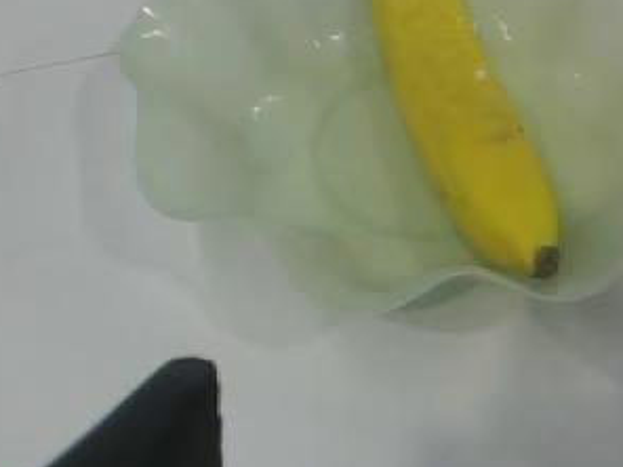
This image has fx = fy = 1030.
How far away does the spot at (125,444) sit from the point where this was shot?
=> 100 mm or so.
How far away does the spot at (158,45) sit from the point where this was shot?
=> 389 mm or so.
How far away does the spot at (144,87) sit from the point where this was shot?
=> 373 mm or so.
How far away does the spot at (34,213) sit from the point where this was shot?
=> 409 mm or so.
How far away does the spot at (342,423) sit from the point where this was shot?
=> 343 mm or so.
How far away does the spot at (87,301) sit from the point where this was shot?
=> 383 mm or so.
